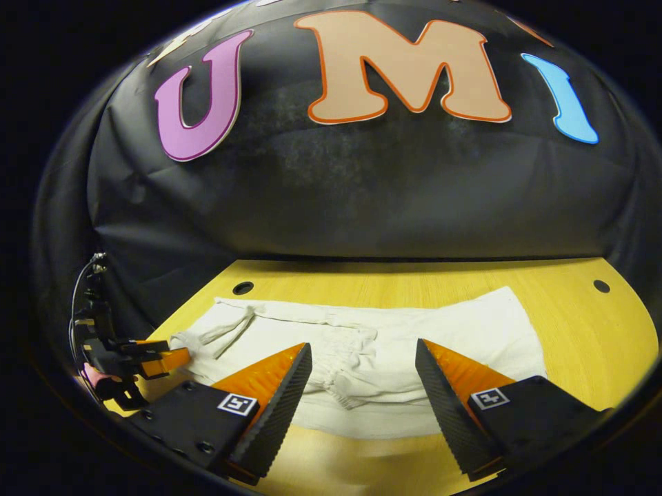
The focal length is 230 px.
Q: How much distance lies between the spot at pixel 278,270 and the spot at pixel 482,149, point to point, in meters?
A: 0.478
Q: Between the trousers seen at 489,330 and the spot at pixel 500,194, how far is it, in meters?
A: 0.237
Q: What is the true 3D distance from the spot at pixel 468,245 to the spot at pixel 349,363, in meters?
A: 0.296
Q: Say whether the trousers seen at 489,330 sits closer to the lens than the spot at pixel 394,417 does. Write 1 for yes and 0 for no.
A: 0
